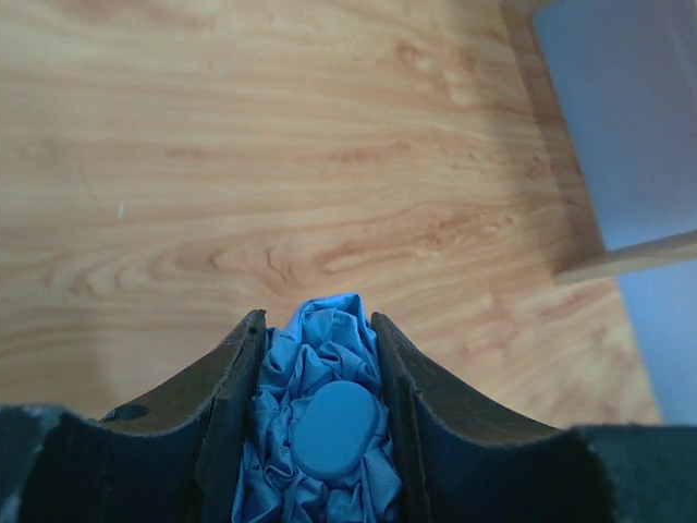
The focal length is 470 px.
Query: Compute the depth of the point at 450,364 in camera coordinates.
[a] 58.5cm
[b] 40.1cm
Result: b
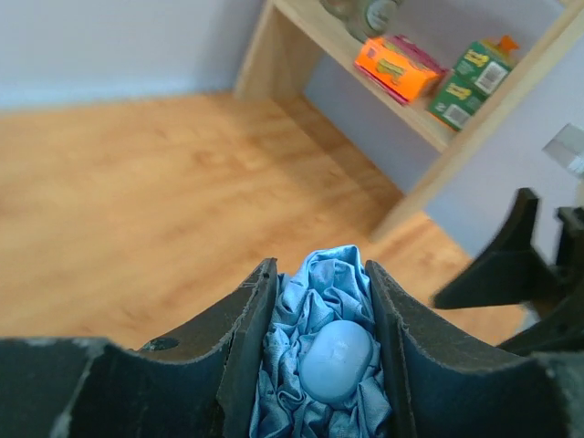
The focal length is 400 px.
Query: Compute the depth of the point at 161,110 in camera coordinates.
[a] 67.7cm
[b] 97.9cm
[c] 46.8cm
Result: a
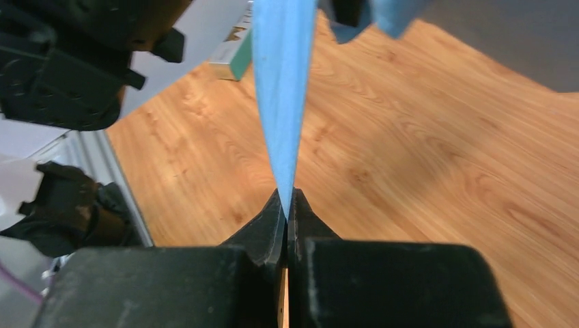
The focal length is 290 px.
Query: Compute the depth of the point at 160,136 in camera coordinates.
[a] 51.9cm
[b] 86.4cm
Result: a
